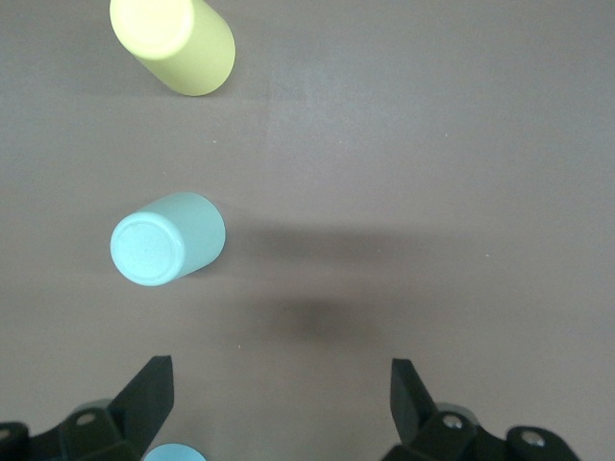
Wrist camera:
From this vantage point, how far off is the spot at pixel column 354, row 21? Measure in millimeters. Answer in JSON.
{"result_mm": 316}
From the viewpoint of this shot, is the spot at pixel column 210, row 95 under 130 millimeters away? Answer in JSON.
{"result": false}
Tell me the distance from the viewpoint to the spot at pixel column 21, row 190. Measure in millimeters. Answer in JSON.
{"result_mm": 349}
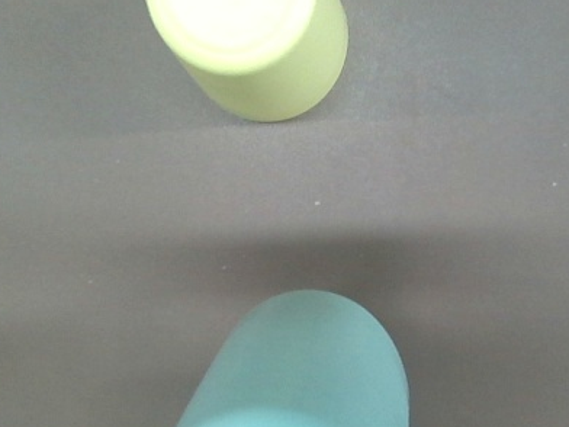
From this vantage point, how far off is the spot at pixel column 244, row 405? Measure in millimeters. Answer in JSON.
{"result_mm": 125}
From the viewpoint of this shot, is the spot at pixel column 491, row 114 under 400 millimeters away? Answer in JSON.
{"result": true}
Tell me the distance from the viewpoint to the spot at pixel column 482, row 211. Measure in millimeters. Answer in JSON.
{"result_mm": 264}
